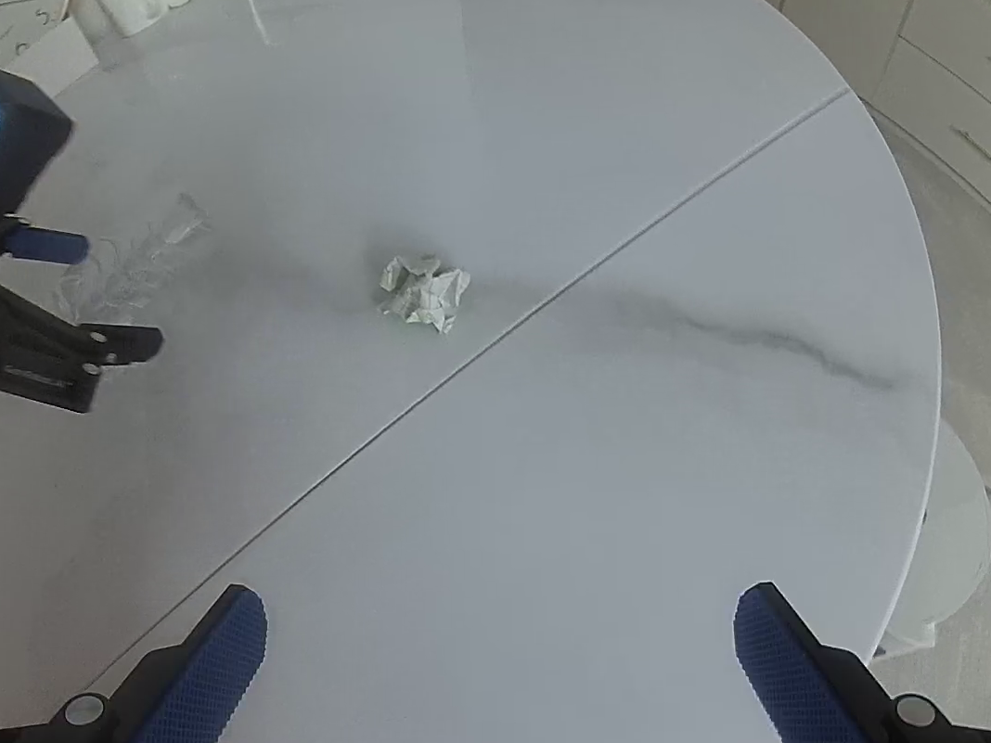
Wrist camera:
Q1. Would pushing the paper ball toward the bottle seen at (133,260) send it rightward in this image?
A1. No.

Q2. If the camera photo were rotated 180 degrees, which side of the paper ball would the bottle seen at (133,260) appear on: left or right?
A2. Right.

